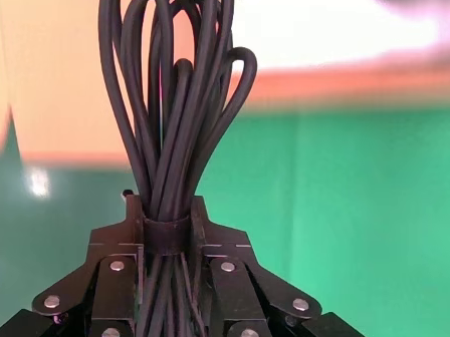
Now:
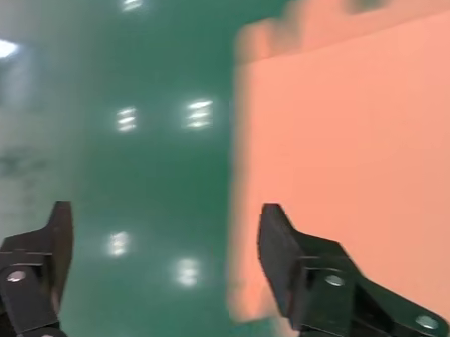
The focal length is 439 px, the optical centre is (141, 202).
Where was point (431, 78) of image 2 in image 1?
out of view
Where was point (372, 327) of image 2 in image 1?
on the gripper
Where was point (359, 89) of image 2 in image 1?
out of view
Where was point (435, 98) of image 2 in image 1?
out of view
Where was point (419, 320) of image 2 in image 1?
on the gripper
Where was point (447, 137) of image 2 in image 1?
out of view
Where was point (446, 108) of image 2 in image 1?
out of view
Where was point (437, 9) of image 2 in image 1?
out of view
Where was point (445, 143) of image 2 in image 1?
out of view
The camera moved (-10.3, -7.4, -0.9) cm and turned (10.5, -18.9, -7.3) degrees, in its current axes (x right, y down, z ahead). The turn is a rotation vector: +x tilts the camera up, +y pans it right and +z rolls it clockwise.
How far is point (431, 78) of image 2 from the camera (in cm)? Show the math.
In image 1: out of view, so can't triangulate
Depth by eye ≈ 31.7 cm
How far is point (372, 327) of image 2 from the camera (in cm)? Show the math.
In image 1: it moves with the camera, so can't triangulate
Depth by eye ≈ 10.8 cm
